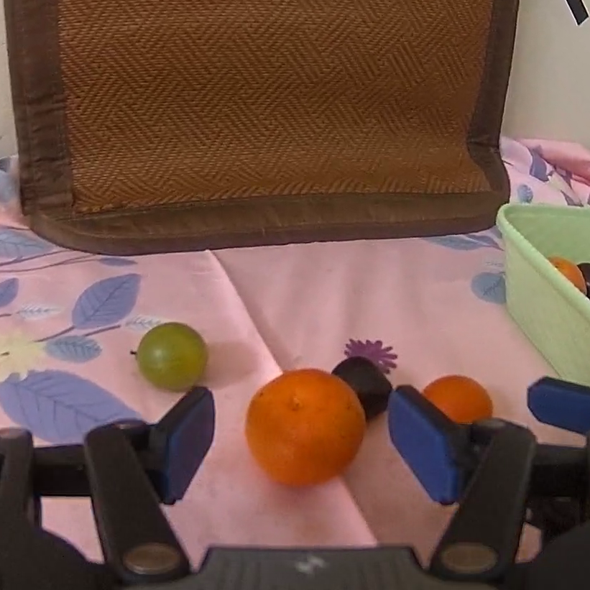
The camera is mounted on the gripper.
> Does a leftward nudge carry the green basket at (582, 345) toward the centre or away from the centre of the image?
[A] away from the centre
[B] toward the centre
[B] toward the centre
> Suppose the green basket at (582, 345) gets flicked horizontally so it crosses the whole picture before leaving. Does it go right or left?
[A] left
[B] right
[A] left
